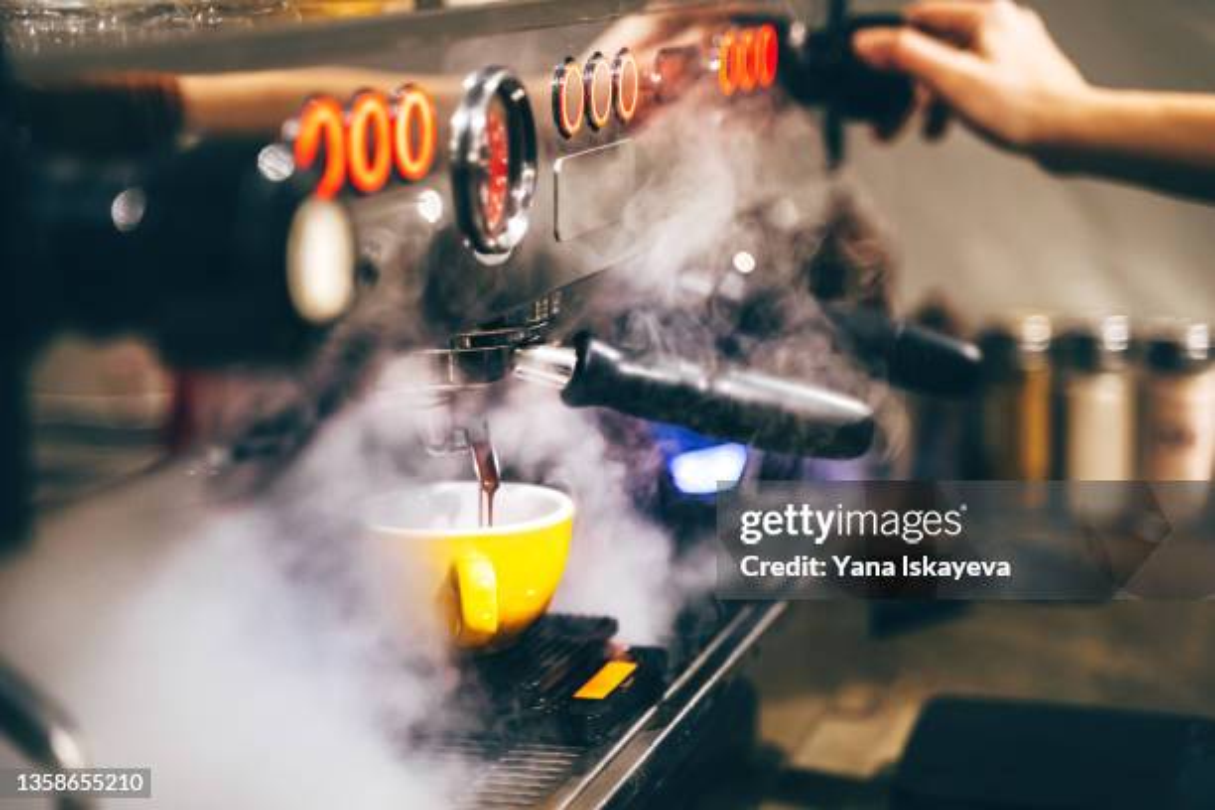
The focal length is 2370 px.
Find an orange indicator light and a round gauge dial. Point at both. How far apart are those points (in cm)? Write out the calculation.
Orange indicator light: pixel (326, 137), depth ~ 76.4 cm
Round gauge dial: pixel (493, 161), depth ~ 86.1 cm
Offset across the image ~ 4.9 cm
Depth offset = 86.1 - 76.4 = 9.7 cm
Straight-line distance = sqrt(offset across the image**2 + depth offset**2) = sqrt(4.9**2 + 9.7**2) = 10.9 cm
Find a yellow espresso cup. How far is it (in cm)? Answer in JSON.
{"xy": [477, 554], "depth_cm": 99.3}
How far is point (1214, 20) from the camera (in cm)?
144.5
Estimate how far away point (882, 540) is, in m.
1.338
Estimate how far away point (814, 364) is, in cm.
128.5
